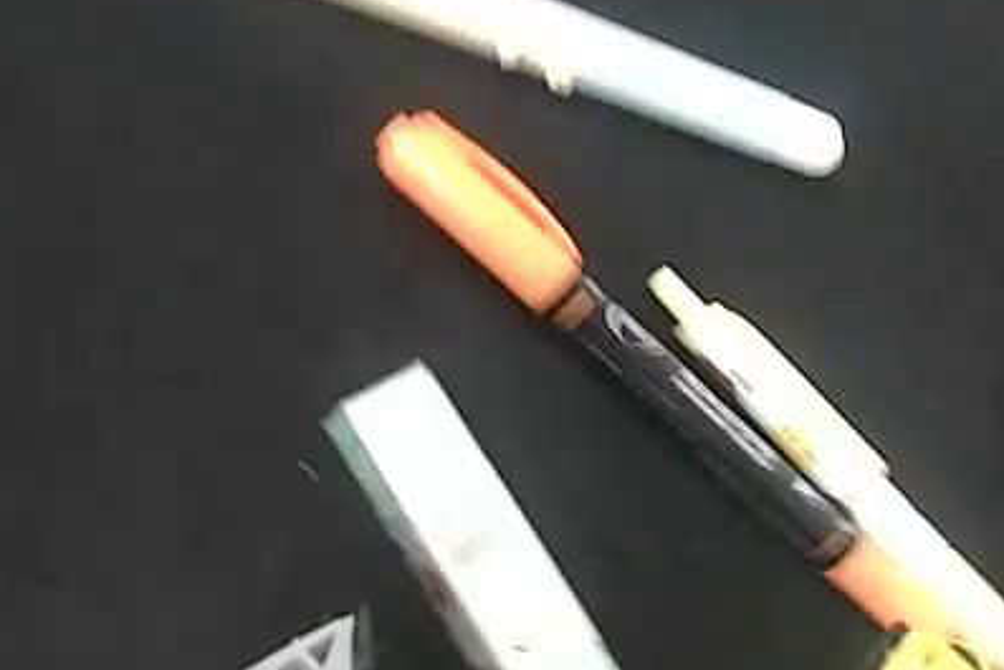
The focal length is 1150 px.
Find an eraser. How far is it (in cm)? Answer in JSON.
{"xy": [471, 547], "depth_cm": 19.0}
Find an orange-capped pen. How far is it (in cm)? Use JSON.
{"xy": [623, 340], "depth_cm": 21.6}
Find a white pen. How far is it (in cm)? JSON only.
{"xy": [496, 8], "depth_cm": 22.5}
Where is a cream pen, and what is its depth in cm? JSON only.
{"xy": [820, 466], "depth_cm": 22.2}
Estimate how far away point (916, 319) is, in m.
0.250
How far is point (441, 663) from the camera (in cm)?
19.6
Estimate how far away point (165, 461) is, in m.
0.192
